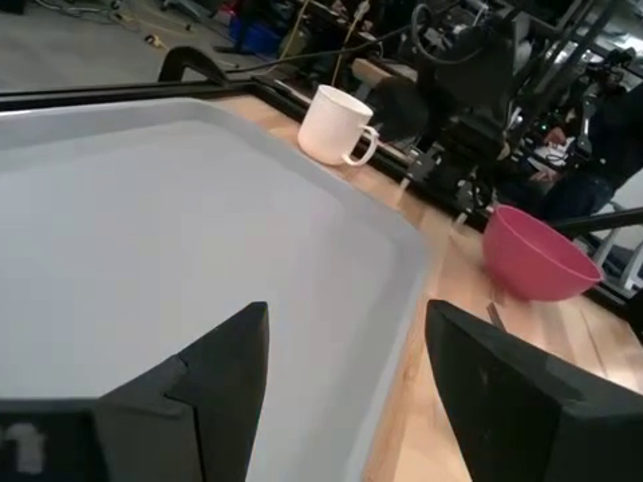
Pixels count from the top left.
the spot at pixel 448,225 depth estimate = 26 in
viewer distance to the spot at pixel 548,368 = 3 in
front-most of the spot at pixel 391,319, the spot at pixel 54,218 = the spot at pixel 54,218
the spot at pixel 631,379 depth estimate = 21 in
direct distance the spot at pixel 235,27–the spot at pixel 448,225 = 196 in
